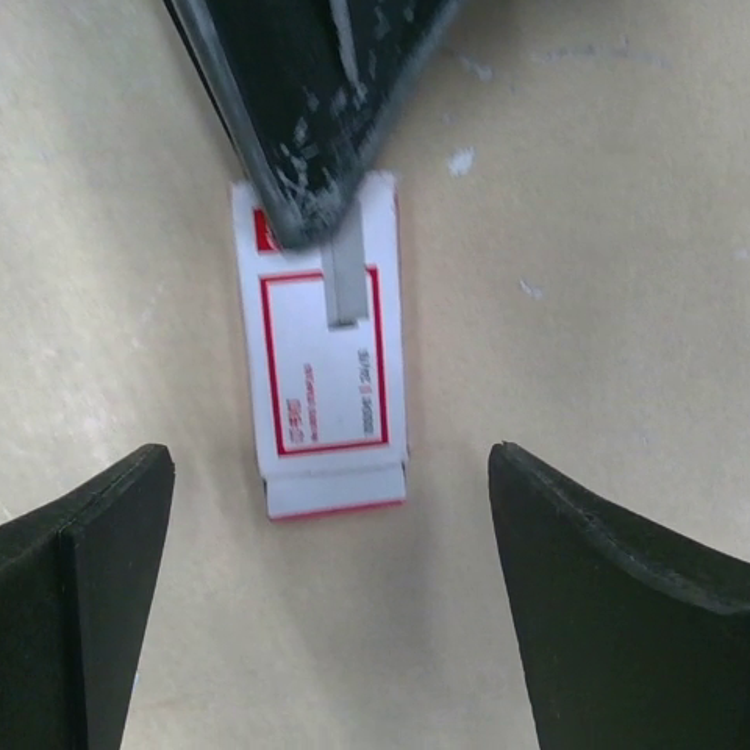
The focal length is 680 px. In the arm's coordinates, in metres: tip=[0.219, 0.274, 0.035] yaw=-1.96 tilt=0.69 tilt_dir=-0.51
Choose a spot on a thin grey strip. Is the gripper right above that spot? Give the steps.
Thin grey strip: at (344, 285)
Spot straight below the gripper: (322, 431)
Error right in the image ≈ 0.005 m
Error up in the image ≈ 0.036 m
Image right, in the arm's axes = (cos(yaw), sin(yaw)) = (cos(-1.96), sin(-1.96)) = (-0.379, -0.925)
Image up, in the arm's axes = (-sin(yaw), cos(yaw)) = (0.925, -0.379)
Move = error right × image right + error up × image up = 0.005 × (-0.379, -0.925) + 0.036 × (0.925, -0.379) = (0.031, -0.018) m
Target = tip + move = (0.219, 0.274) + (0.031, -0.018) = (0.250, 0.256) m
Length of the move = √(0.031² + (-0.018)²) = 0.036 m
Lined up (within 0.02 m)? 0.036 ≥ 0.02, so no
